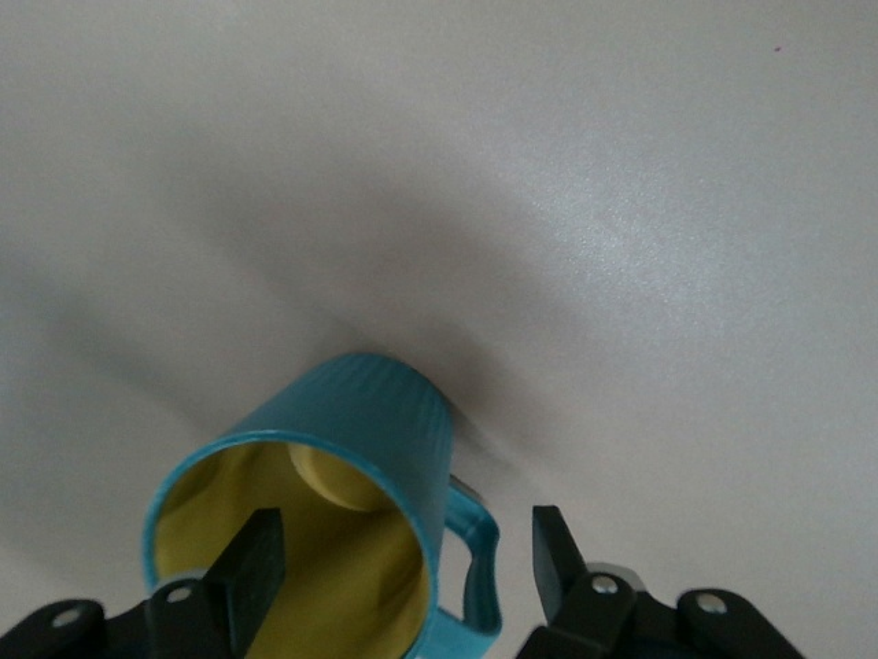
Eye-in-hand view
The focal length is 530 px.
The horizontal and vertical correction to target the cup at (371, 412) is 1.2 cm left and 3.3 cm up.
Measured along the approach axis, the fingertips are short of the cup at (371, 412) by 1.1 cm.
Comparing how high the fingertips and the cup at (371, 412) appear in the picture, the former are lower.
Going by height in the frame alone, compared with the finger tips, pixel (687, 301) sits higher.
